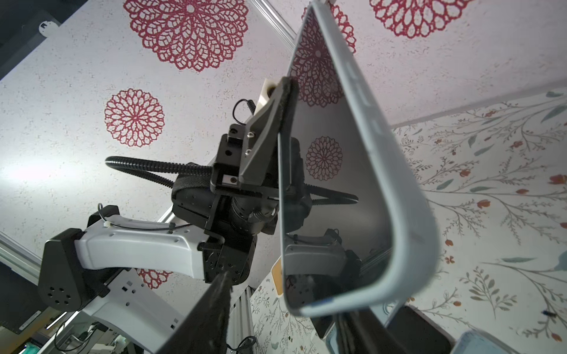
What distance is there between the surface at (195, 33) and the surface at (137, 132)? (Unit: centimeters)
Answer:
~36.0 cm
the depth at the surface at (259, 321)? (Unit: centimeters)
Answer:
~54.2 cm
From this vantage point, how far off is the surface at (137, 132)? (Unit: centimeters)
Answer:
~63.3 cm
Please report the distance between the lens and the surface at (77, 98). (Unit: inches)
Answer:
~23.3 in
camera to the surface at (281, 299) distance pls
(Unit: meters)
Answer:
~0.527 m
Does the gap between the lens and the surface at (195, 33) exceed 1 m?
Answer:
no
